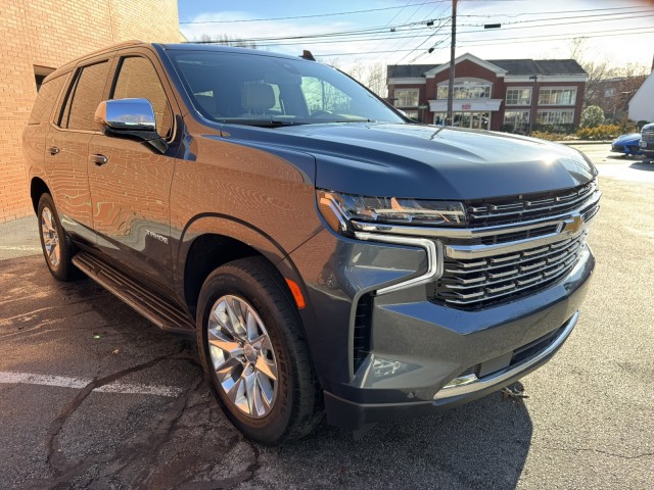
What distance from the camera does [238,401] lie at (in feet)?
8.21

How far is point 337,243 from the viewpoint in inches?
72.6

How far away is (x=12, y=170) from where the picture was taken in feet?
28.1

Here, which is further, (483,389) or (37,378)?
(37,378)

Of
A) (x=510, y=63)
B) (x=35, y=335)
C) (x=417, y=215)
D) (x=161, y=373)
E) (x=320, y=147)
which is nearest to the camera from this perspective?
(x=417, y=215)

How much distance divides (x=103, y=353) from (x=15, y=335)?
93cm

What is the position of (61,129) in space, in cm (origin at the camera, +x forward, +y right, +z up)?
(423, -228, 100)

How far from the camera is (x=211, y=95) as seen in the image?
2.91 metres

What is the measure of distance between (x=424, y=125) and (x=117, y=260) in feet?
7.98

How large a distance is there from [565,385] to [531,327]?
1153 mm

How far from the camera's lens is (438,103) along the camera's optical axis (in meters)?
53.2

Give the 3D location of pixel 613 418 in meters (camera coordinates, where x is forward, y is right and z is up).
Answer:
(2.69, 1.56, -0.94)

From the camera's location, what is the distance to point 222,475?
227 cm

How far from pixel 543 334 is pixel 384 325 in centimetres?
90

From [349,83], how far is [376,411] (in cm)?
295

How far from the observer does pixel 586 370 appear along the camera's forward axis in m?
3.21

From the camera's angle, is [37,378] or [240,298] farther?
[37,378]

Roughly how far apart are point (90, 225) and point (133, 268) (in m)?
0.69

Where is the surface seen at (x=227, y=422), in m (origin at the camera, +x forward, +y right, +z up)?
(2.68, -0.54, -0.96)

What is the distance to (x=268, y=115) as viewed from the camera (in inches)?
118

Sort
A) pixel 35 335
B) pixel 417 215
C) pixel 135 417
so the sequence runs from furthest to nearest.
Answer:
pixel 35 335 > pixel 135 417 > pixel 417 215

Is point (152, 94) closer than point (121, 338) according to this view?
Yes

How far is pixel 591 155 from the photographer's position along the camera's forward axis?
22.6 m
